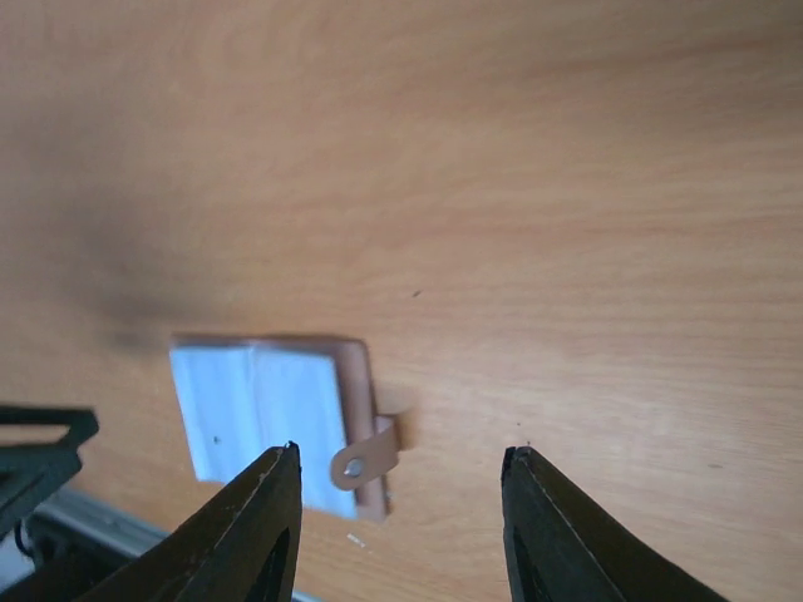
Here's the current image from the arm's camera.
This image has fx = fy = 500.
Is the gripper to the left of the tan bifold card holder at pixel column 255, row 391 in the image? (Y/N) N.
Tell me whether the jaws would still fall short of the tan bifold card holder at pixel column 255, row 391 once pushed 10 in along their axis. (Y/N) N.
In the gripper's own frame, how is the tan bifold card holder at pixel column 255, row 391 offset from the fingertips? Left 3.5 in, down 4.2 in, forward 6.7 in.
